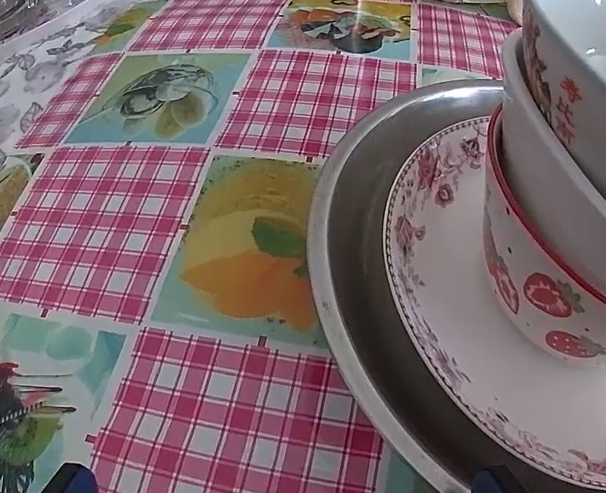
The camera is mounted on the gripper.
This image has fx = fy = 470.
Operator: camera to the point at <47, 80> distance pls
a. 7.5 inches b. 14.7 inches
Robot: b
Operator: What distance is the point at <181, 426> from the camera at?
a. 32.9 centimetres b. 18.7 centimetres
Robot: b
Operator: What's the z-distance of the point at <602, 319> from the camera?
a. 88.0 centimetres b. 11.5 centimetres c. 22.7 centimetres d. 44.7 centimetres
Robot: b
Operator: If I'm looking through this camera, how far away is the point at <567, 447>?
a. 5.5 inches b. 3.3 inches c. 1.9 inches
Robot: a
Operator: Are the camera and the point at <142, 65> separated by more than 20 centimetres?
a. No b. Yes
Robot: b
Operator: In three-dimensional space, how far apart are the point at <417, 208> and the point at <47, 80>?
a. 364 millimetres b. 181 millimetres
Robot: a
